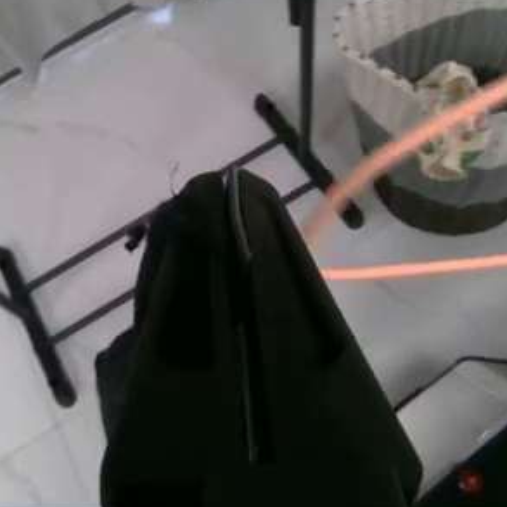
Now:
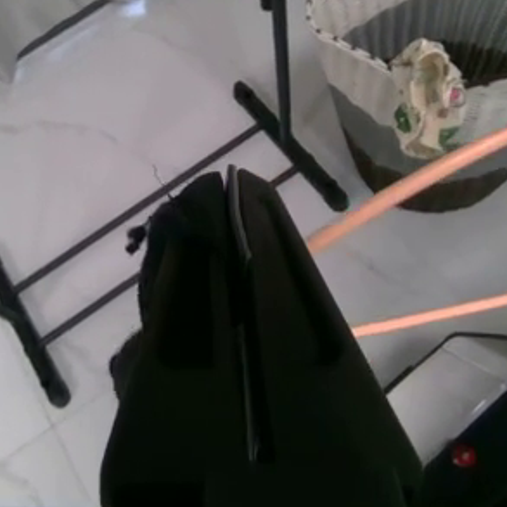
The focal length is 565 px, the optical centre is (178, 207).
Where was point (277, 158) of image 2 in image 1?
[295, 172]
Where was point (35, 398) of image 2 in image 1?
[41, 397]
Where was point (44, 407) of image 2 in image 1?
[49, 406]
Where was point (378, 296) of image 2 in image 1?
[390, 316]
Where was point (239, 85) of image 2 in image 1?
[261, 97]
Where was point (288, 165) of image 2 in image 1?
[305, 179]
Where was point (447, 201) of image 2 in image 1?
[463, 224]
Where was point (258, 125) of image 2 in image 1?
[278, 138]
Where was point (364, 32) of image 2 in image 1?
[389, 51]
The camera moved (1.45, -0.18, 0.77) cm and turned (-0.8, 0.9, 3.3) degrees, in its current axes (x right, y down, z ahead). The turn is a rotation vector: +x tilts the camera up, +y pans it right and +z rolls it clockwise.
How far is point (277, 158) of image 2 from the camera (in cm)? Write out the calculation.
Same point in image 1: (295, 172)
Lens distortion: small
Corrected for the turn = (295, 172) rotated by (0.8, -0.9, -3.3) degrees = (283, 158)
Disparity in x = 283 - 277 = 6 px, too small to triangulate
Estimated depth ≈ 130.2 cm
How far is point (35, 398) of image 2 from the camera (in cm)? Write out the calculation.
Same point in image 1: (41, 397)
Lens distortion: small
Corrected for the turn = (41, 397) rotated by (0.8, -0.9, -3.3) degrees = (43, 397)
Disparity in x = 43 - 35 = 8 px, too small to triangulate
Estimated depth ≈ 116.4 cm
